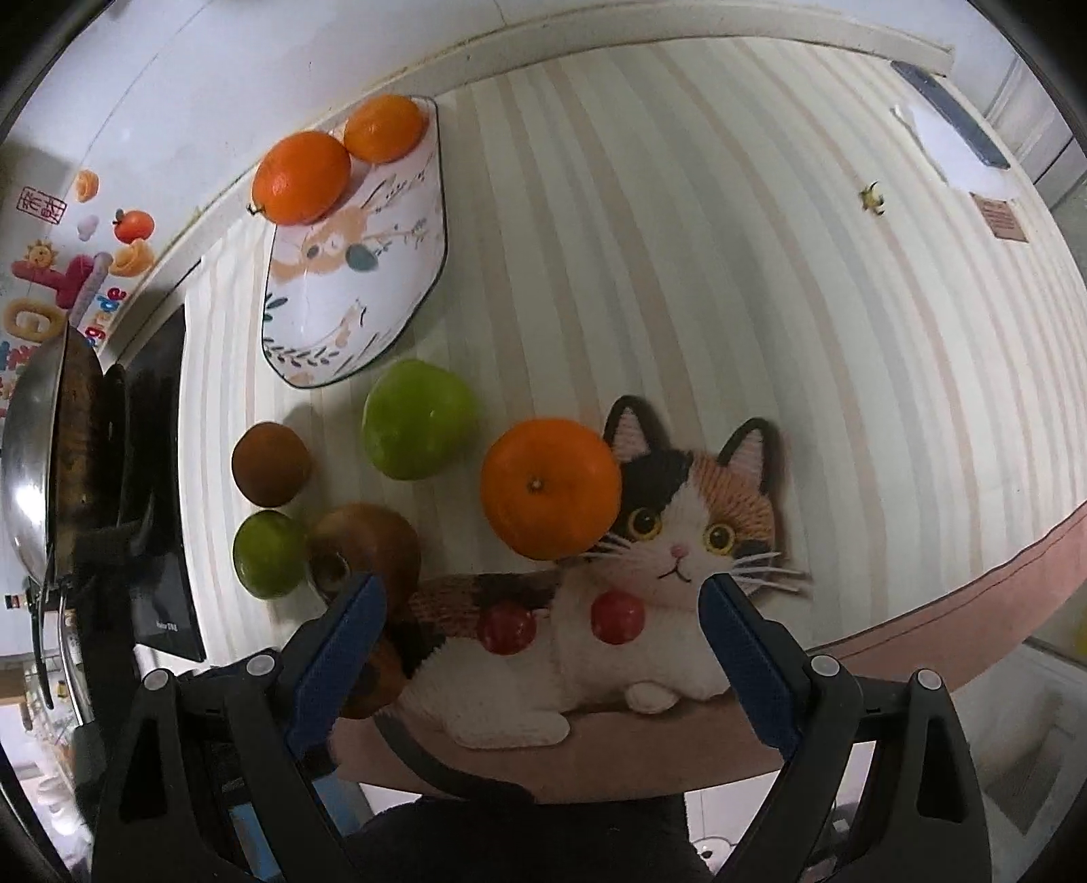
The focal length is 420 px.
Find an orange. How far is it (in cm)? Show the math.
Pixel: (550, 488)
Endpoints: (479, 489), (621, 489)
Size in pixels = 621 - 479 = 142 px
Physical size ≈ 6.1 cm
Depth = focal length × physical size / size in pixels = 420 × 6.1 / 142 = 18.0 cm
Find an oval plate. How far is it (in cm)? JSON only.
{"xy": [359, 299], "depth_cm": 25.0}
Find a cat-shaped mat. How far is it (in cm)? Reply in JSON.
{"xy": [679, 543], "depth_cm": 19.7}
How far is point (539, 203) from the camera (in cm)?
23.0
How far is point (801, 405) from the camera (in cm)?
18.6
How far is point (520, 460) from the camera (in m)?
0.17
